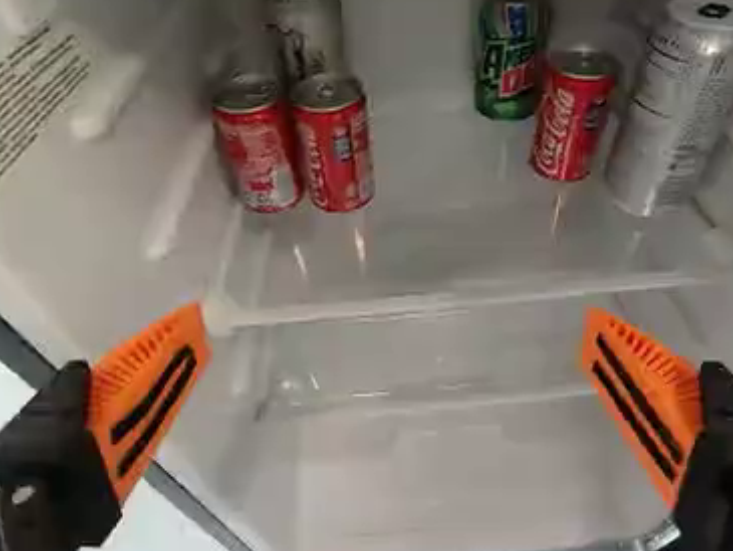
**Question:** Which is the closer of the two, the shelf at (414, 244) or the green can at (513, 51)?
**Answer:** The green can is closer.

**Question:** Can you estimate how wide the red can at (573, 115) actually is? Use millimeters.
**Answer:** Just about 53 mm.

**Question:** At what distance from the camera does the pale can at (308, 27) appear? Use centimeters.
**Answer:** 37.6 cm.

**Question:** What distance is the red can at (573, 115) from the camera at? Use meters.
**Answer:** 0.375 m from the camera.

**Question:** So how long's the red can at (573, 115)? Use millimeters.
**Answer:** Best guess, 113 mm.

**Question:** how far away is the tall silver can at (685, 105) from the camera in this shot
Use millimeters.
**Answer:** Roughly 314 mm from the viewpoint.

